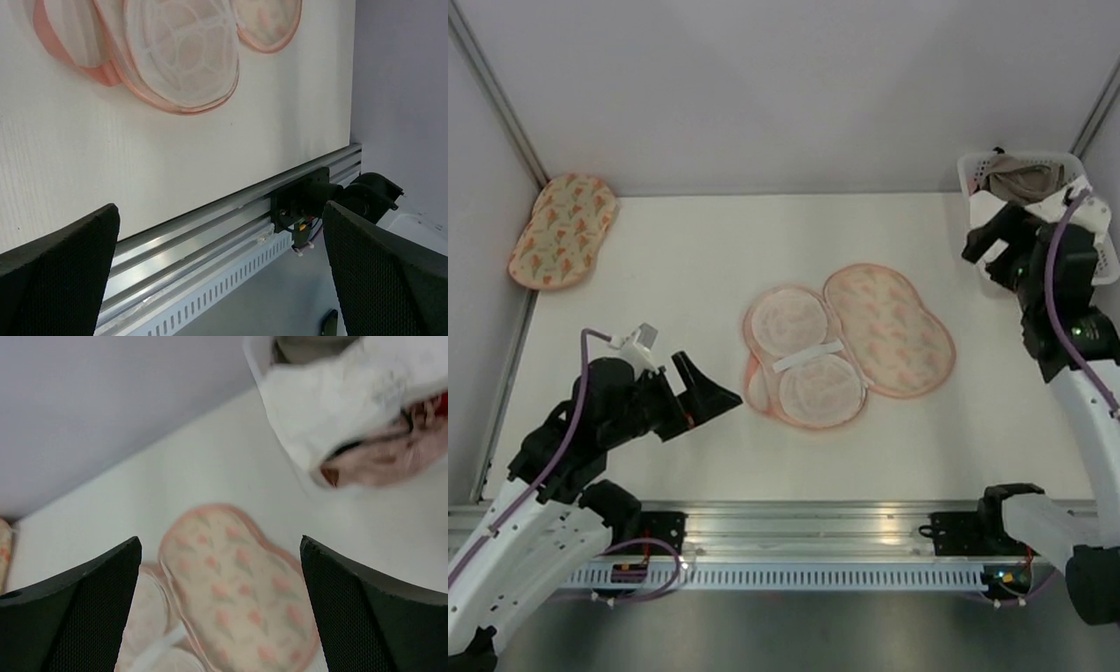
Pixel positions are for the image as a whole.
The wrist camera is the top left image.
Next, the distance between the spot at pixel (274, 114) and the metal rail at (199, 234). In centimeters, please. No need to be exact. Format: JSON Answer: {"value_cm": 21}
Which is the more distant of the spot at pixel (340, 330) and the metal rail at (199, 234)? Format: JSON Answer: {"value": "spot at pixel (340, 330)"}
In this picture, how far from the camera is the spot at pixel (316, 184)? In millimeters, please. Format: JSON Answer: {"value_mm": 579}
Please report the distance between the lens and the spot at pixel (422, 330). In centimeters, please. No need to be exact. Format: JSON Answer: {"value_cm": 7}
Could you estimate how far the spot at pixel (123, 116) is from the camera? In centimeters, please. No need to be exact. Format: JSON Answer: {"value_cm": 32}
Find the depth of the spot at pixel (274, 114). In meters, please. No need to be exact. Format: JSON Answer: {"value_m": 0.52}
